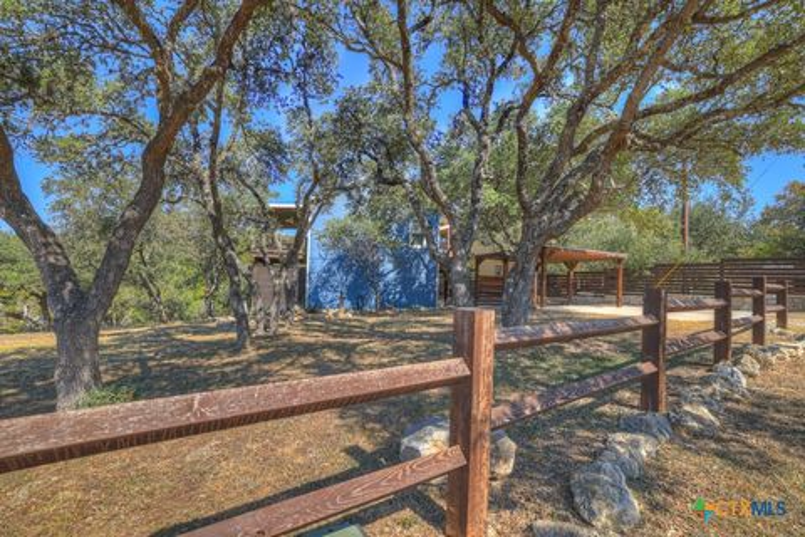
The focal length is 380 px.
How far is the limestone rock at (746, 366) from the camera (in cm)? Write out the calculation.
Edges: (738, 357), (758, 374)
True size ≈ 32.4 cm
Size in the image = √((758 - 738)² + (374 - 357)²) = 26 px
Depth = focal length × true size / size in the image = 380 × 32.4 / 26 = 473.5 cm
